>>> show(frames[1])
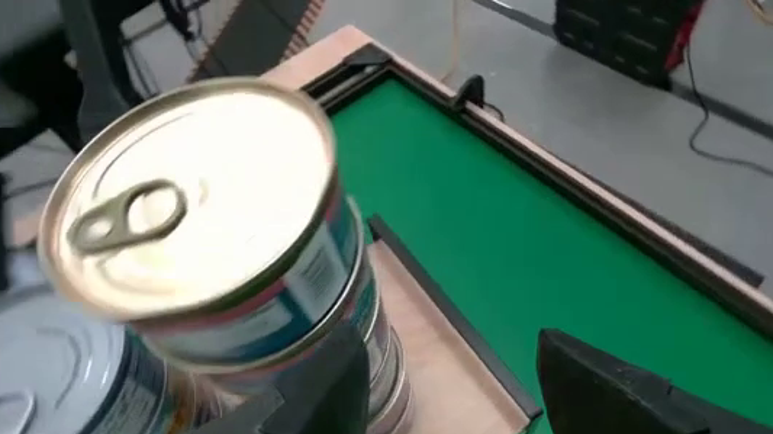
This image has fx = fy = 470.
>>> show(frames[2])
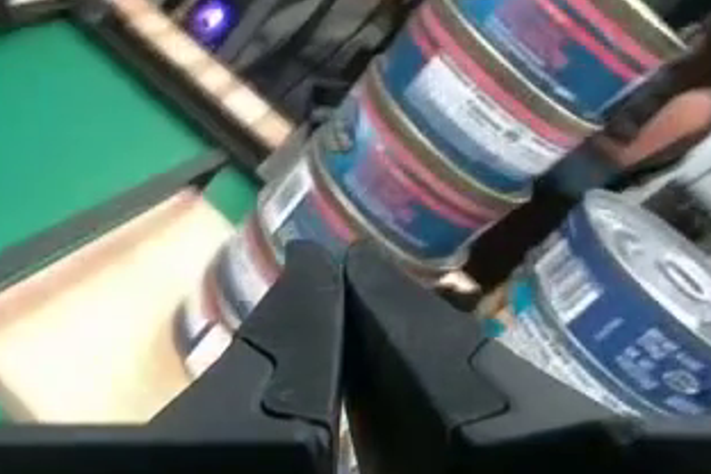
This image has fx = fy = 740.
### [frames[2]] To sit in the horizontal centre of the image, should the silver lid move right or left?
Left

